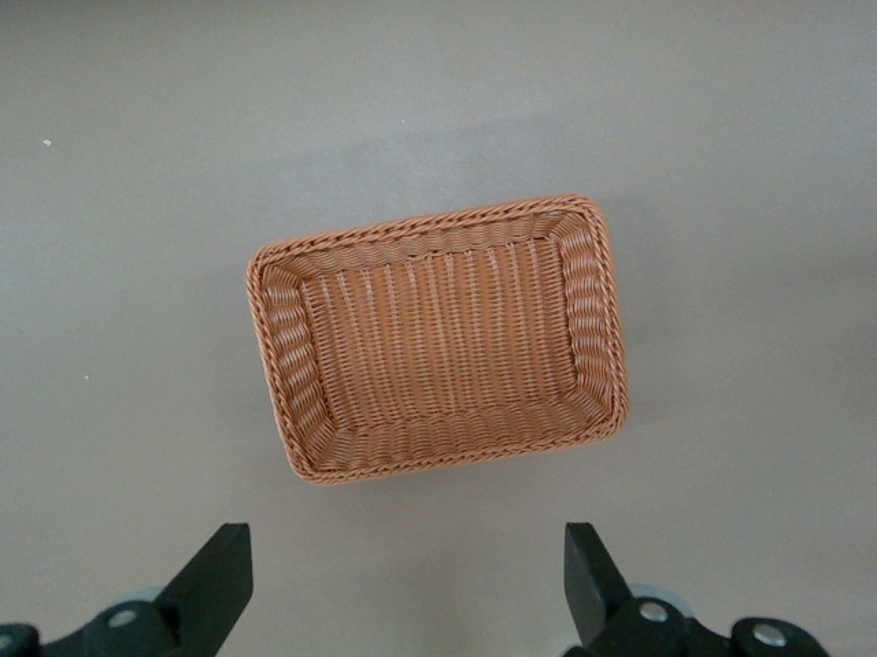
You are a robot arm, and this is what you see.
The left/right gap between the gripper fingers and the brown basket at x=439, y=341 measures 6 mm to the right.
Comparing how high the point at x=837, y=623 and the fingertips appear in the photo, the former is lower.
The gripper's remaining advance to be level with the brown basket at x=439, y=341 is 403 mm.
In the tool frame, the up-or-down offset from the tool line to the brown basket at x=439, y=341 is 20 mm up.
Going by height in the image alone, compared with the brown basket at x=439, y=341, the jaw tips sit lower.
